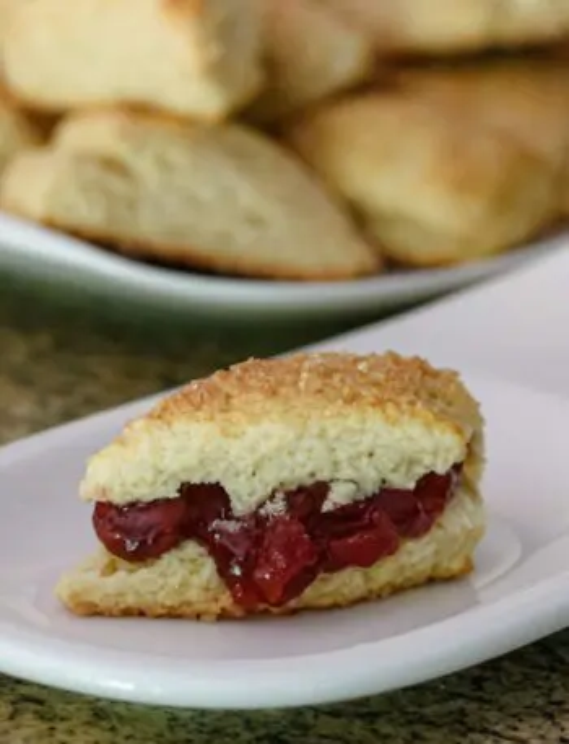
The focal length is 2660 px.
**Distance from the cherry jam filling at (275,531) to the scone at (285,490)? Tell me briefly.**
They're about 8 mm apart.

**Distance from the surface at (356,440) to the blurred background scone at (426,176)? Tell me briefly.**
They're about 250 mm apart.

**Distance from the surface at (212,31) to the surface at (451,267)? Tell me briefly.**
They're about 96 mm apart.

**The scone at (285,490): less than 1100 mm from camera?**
Yep.

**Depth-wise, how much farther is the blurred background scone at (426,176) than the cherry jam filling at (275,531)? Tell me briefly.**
238 mm, approximately.

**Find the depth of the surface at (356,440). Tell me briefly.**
It's roughly 534 mm from the lens.

